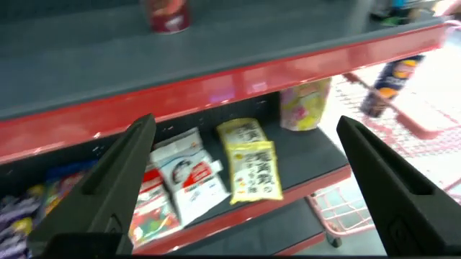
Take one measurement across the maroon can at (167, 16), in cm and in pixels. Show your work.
Physical size ≈ 6.3 cm
Opposite edges: (148, 16), (189, 16)
Apparent size = 189 - 148 = 41 px
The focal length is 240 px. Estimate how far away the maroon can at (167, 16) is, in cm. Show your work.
Distance from the camera = focal length · physical size / apparent size = 240 · 6.3 / 41 = 36.9 cm
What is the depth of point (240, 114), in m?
0.794
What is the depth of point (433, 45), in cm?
39.6
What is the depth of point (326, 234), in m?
1.006
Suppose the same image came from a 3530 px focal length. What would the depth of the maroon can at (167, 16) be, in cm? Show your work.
Distance from the camera = focal length · physical size / apparent size = 3530 · 6.3 / 41 = 542.4 cm
